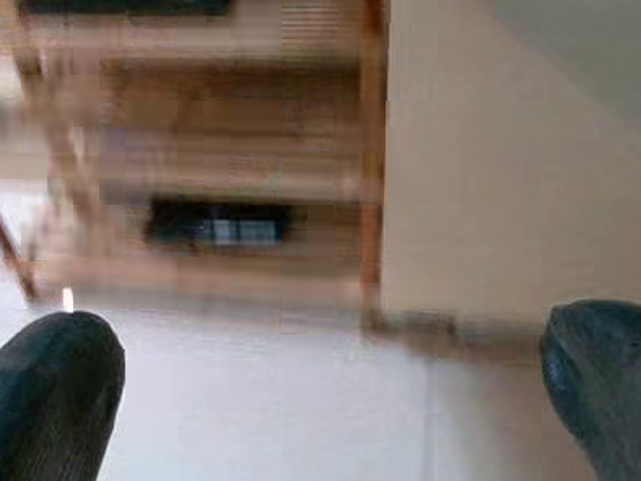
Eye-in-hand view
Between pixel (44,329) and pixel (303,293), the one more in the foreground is pixel (44,329).
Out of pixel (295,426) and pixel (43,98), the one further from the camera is pixel (43,98).
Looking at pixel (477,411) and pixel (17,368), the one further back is pixel (477,411).
